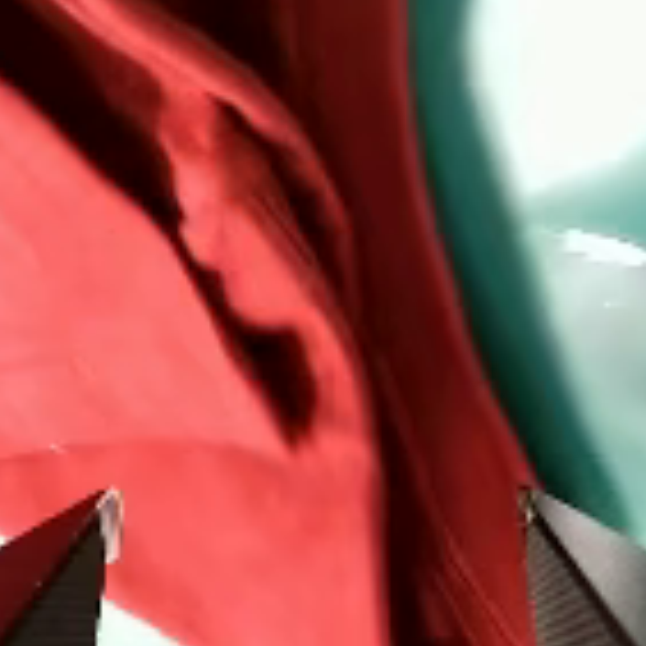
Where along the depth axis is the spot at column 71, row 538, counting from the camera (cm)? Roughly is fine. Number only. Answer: 14
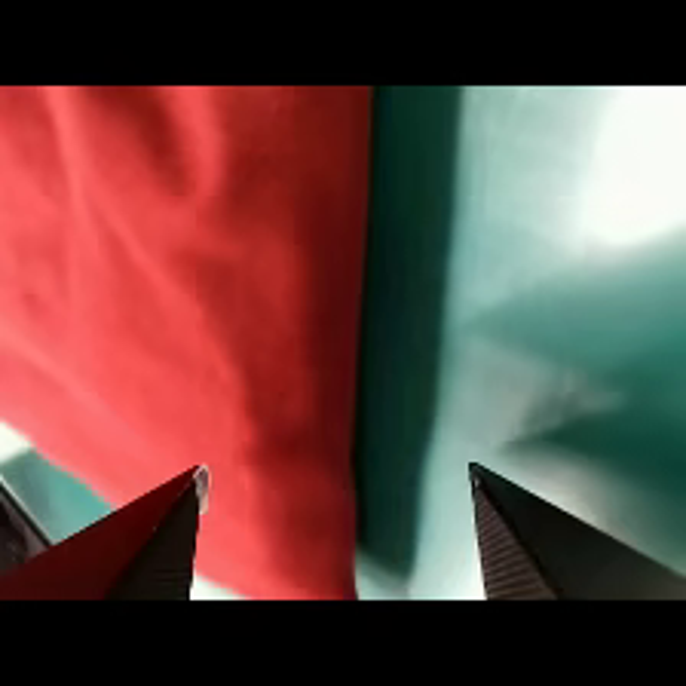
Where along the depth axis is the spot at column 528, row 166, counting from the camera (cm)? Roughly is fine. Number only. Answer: 14
